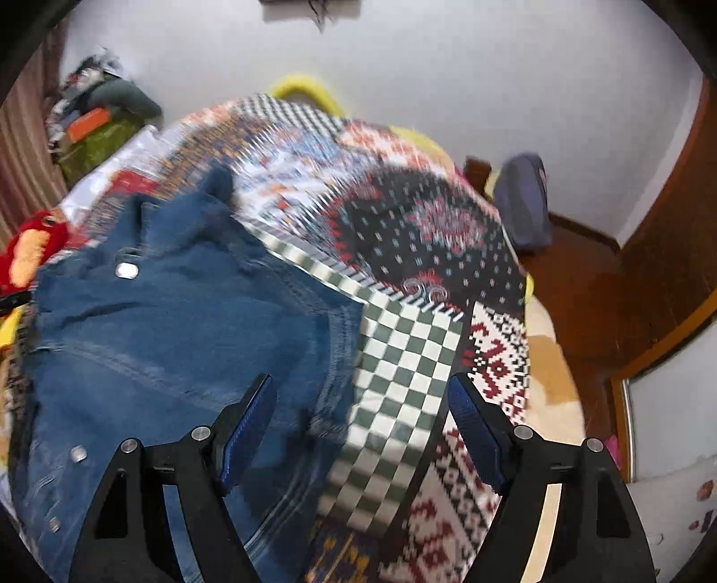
> How much distance separates the camera from the metal button @ <127, 270>? Use mm. No need to be exact. Format: JSON
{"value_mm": 195}
> Tell me how far into the scene the dark bag @ <524, 206> sits, measured from the camera. Use mm. No need to be exact. Format: JSON
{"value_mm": 1042}
> Now determine: point <413, 144> or point <399, 429>, which is farther from the camera? Format: JSON
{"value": "point <413, 144>"}
